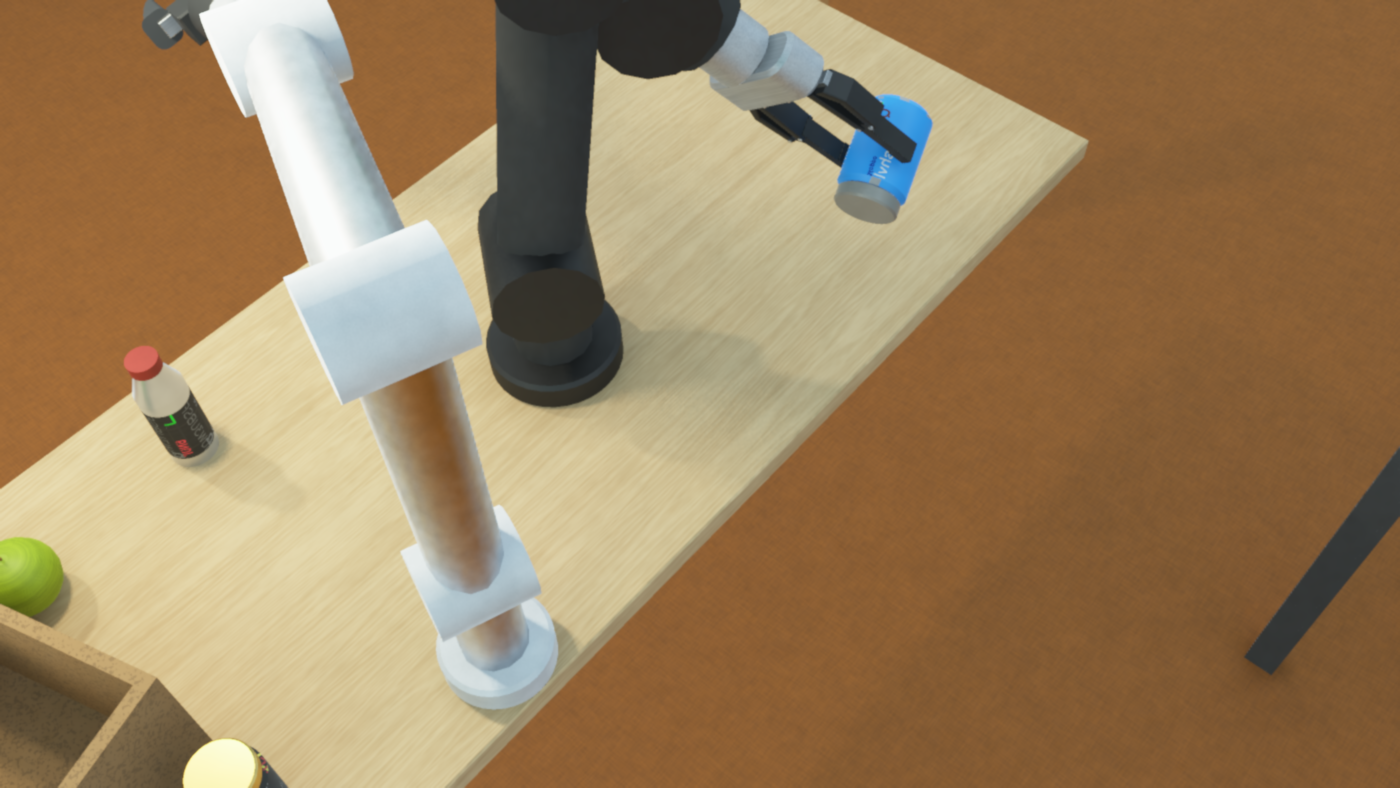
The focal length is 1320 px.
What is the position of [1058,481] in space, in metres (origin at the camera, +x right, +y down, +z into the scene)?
(0.630, 0.154, 2.317)

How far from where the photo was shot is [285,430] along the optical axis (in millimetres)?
1309

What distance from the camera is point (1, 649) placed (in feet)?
3.613

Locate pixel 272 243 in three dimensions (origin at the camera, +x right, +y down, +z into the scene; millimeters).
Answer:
(-872, -307, 2690)

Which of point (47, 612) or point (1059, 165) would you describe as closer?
point (47, 612)

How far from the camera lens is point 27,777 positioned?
3.631ft

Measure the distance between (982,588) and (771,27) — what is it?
103.1cm

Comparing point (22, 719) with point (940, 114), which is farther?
point (940, 114)

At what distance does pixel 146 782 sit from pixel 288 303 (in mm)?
558

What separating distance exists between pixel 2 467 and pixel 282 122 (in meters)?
1.854

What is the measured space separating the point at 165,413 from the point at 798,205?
0.692m

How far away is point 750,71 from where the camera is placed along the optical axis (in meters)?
1.105

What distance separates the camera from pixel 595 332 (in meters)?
1.327

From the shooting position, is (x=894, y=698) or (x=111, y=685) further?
(x=894, y=698)

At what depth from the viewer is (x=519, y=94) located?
1.034 m

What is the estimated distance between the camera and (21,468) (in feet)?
7.828

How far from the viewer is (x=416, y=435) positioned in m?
0.800
